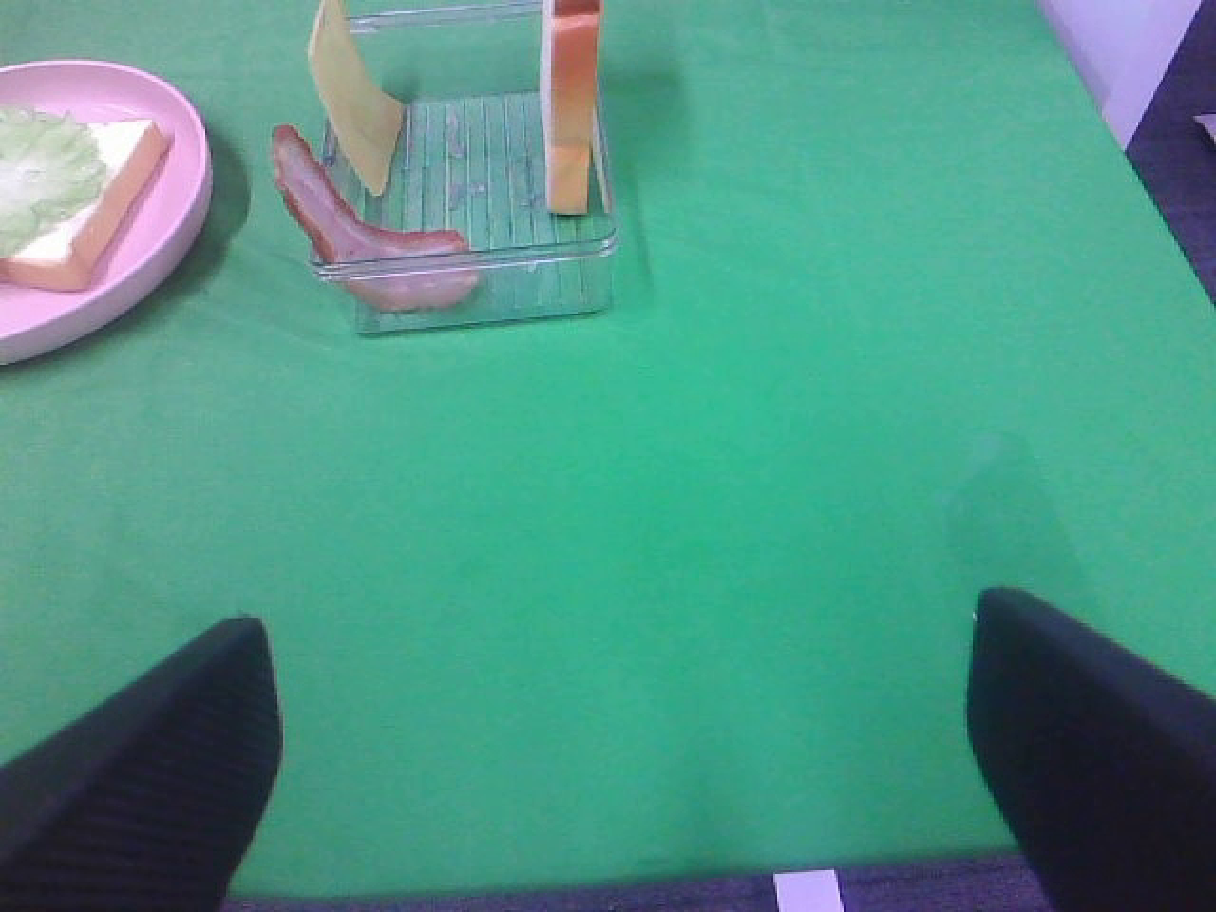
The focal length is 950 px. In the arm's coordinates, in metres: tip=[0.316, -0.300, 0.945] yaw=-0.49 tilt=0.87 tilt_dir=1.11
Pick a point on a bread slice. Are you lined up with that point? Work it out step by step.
Bread slice: pixel (57, 261)
Spot straight below the gripper: (618, 837)
Offset right in the picture ~ -0.253 m
Offset up in the picture ~ 0.246 m
Picture right, in the arm's axes = (cos(yaw), sin(yaw)) = (cos(-0.49), sin(-0.49)) = (0.882, -0.471)
Picture up, in the arm's axes = (-sin(yaw), cos(yaw)) = (0.471, 0.882)
Move = offset right * picture right + offset up * picture up = -0.253 * (0.882, -0.471) + 0.246 * (0.471, 0.882) = (-0.107, 0.336) m
New position = tip + move = (0.316, -0.300) + (-0.107, 0.336) = (0.209, 0.036) m
Length of the move = sqrt((-0.107)**2 + 0.336**2) = 0.353 m
Lined up (within 0.02 m)? 0.353 >= 0.02, so no
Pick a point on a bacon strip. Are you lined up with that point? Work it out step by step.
Bacon strip: pixel (339, 236)
Spot straight below the gripper: (618, 837)
Offset right in the picture ~ -0.119 m
Offset up in the picture ~ 0.242 m
Picture right, in the arm's axes = (cos(yaw), sin(yaw)) = (cos(-0.49), sin(-0.49)) = (0.882, -0.471)
Picture up, in the arm's axes = (-sin(yaw), cos(yaw)) = (0.471, 0.882)
Move = offset right * picture right + offset up * picture up = -0.119 * (0.882, -0.471) + 0.242 * (0.471, 0.882) = (0.009, 0.269) m
New position = tip + move = (0.316, -0.300) + (0.009, 0.269) = (0.325, -0.031) m
Length of the move = sqrt(0.009**2 + 0.269**2) = 0.269 m
Lined up (within 0.02 m)? 0.269 >= 0.02, so no
